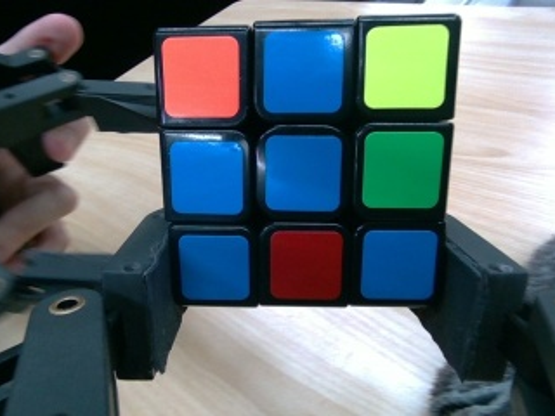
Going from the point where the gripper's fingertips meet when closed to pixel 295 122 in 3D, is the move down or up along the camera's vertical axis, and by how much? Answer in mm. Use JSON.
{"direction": "up", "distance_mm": 24}

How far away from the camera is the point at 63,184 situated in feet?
0.636

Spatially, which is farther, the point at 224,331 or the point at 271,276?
the point at 224,331

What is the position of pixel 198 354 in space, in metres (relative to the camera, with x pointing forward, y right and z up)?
(0.213, -0.045, -0.084)

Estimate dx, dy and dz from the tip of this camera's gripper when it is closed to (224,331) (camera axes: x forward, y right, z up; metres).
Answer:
(0.107, -0.036, -0.066)

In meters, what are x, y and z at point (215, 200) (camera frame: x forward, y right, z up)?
(0.080, -0.013, 0.002)

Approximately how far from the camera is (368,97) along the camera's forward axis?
0.240 ft

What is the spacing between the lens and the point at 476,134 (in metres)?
0.292

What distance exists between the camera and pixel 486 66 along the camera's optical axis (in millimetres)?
350

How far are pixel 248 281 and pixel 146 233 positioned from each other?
0.025m

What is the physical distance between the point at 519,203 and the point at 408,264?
0.672ft

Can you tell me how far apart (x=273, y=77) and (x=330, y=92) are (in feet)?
0.038

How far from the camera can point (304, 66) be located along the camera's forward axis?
0.238 feet

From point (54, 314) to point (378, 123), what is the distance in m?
0.067

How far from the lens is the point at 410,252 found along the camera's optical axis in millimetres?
80

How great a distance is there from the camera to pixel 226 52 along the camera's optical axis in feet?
0.240

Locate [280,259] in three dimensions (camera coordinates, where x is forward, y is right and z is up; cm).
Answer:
(8.1, 0.0, -1.1)

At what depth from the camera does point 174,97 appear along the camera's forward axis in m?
0.076

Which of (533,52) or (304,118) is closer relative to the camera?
(304,118)

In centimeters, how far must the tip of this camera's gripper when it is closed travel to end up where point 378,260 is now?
3.7

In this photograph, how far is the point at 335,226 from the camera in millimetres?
79

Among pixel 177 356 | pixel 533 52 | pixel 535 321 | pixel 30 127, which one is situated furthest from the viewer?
pixel 533 52

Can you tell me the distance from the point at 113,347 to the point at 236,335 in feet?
0.518

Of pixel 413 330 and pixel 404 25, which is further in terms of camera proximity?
pixel 413 330

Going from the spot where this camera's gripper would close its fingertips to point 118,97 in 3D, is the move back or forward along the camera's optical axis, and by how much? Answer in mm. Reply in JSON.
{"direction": "forward", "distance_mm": 48}

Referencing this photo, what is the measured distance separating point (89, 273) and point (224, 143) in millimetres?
79

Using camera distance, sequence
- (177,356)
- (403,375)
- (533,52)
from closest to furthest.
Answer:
(403,375) < (177,356) < (533,52)
